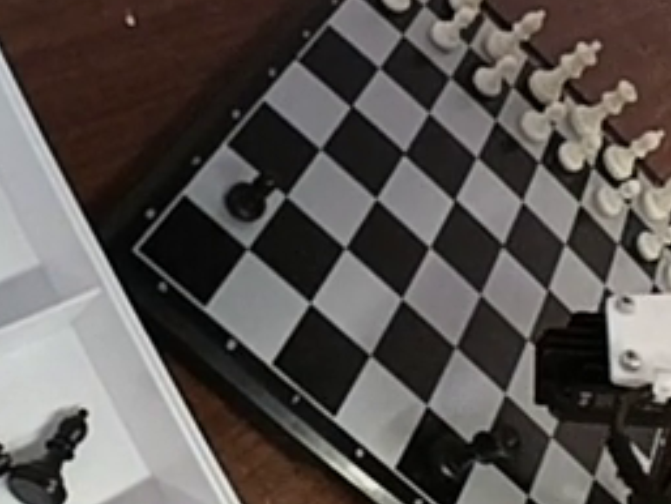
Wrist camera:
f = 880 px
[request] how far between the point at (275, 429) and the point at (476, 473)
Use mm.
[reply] Around 89 millimeters.
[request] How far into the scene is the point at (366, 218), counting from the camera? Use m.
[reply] Around 0.366 meters.
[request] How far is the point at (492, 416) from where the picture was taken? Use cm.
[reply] Around 36.2 centimeters.
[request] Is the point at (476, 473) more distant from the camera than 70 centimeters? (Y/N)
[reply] N.
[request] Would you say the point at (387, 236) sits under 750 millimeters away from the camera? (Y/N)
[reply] Y.
